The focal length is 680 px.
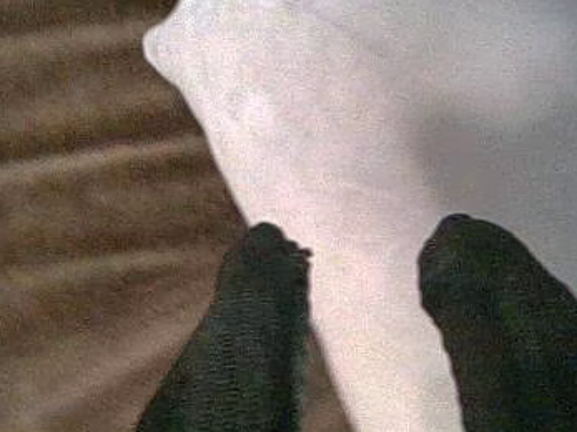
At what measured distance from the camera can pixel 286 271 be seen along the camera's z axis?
86 millimetres

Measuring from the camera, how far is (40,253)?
13.61 inches

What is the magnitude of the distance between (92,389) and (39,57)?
17.0 centimetres

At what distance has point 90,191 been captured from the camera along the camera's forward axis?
357 millimetres

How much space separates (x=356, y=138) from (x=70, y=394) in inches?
8.57

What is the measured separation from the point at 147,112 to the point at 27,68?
0.063 m

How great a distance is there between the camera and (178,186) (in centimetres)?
37.5

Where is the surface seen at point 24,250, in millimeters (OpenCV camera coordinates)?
(-131, 17, 343)

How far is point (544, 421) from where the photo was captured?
63 millimetres

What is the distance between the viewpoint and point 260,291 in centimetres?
7.9

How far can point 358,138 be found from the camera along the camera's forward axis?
19.4 cm

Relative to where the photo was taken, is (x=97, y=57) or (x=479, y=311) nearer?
(x=479, y=311)

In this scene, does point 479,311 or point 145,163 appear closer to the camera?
point 479,311

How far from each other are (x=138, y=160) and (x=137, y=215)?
0.097 feet

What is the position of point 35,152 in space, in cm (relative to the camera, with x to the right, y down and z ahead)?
(-12.8, -3.2, 34.9)

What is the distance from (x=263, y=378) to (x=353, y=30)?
0.144 m

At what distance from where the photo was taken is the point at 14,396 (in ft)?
1.079

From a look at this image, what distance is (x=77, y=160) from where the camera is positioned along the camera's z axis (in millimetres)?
356

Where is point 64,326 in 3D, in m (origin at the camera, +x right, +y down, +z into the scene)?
(-0.112, 0.056, 0.344)

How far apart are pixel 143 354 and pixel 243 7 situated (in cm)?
20.6
